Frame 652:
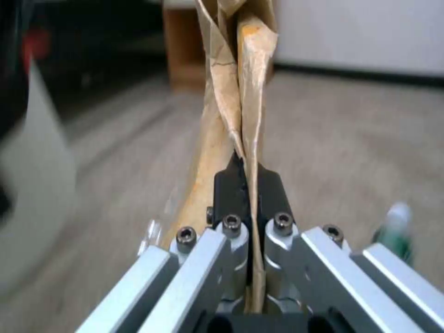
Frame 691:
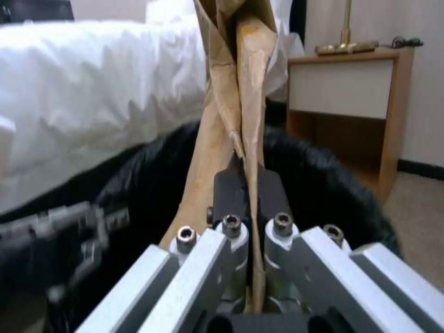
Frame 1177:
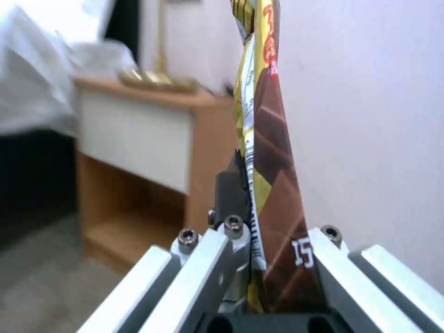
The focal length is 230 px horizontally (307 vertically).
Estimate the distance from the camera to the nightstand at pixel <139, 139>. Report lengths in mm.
559
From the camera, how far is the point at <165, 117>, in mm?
518
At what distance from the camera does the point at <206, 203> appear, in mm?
628
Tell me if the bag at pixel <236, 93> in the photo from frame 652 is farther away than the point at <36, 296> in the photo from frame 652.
nope
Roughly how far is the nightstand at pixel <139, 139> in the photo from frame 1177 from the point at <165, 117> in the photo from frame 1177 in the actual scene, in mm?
93
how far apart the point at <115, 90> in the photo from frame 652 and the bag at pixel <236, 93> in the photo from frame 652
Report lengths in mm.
1151
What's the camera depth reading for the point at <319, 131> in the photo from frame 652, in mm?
742
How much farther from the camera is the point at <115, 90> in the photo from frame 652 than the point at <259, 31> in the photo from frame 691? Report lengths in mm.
984
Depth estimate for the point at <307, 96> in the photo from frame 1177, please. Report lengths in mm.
764
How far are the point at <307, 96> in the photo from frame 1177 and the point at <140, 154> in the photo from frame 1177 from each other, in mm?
557
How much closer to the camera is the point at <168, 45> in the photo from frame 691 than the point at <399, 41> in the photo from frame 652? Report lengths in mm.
295
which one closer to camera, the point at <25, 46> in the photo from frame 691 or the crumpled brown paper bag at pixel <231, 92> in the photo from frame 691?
crumpled brown paper bag at pixel <231, 92> in the photo from frame 691
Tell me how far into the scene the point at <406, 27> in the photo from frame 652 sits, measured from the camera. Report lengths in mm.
896
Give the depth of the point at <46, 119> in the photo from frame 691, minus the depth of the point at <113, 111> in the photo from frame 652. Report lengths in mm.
-514
